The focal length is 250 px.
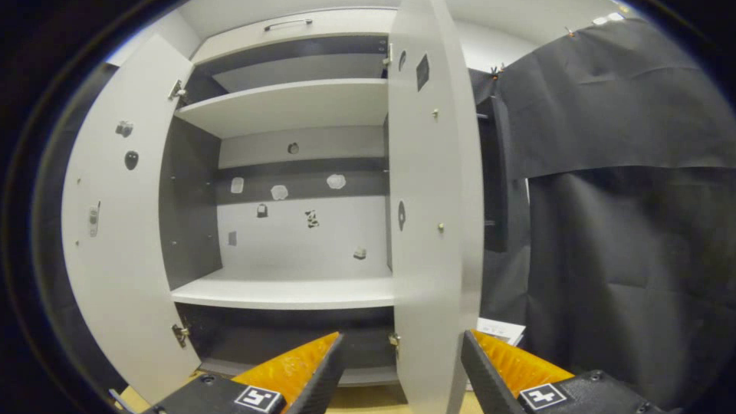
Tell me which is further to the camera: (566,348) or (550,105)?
(550,105)

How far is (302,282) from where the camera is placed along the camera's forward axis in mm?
512

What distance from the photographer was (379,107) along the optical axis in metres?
0.532

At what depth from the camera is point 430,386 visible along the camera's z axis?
0.186 metres

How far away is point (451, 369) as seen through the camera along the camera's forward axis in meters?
0.141

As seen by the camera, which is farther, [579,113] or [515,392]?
[579,113]

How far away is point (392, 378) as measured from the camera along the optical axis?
404mm

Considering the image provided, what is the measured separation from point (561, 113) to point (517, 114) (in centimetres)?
27.6

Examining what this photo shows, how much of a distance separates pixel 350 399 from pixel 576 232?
2.887ft

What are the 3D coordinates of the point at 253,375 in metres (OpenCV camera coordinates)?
(-0.057, 0.083, 0.079)

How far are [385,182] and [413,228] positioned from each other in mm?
394

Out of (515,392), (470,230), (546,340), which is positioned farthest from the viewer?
(546,340)

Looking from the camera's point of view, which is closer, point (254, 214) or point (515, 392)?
point (515, 392)

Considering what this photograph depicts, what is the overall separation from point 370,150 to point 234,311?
65.6 centimetres

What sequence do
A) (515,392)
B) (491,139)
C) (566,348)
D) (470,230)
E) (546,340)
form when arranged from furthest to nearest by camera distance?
(546,340)
(566,348)
(491,139)
(470,230)
(515,392)

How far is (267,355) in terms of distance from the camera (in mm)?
465

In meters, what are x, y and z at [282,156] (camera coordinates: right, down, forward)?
(-0.234, -0.161, 0.633)

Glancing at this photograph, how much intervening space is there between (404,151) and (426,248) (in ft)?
0.471

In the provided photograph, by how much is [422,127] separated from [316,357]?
0.714ft

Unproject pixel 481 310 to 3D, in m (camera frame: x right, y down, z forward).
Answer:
(0.499, 0.511, 0.912)

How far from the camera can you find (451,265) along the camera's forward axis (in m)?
0.155

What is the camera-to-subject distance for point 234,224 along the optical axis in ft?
2.030

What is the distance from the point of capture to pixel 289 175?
630 mm
